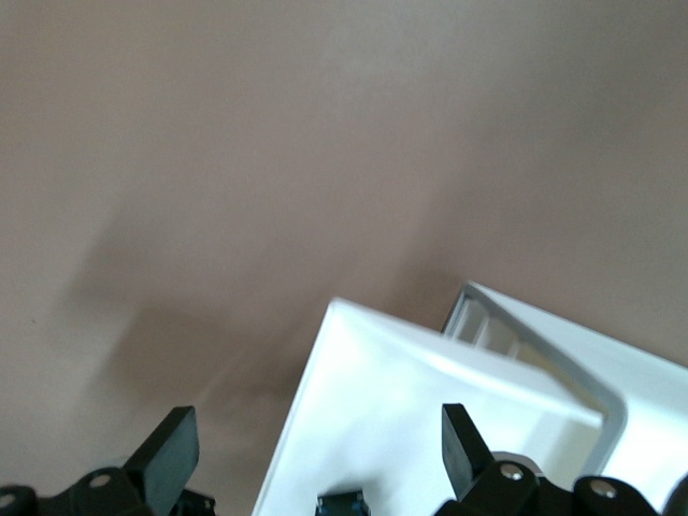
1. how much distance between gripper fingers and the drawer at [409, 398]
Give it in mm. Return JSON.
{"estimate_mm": 129}
